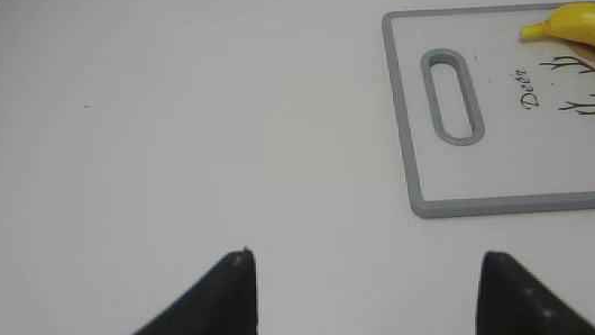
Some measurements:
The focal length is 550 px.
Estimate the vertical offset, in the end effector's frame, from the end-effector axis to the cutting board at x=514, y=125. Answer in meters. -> down 0.064
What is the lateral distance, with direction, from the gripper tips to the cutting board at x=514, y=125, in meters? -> right 0.121
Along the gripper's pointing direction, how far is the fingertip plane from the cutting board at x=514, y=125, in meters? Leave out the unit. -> 0.316
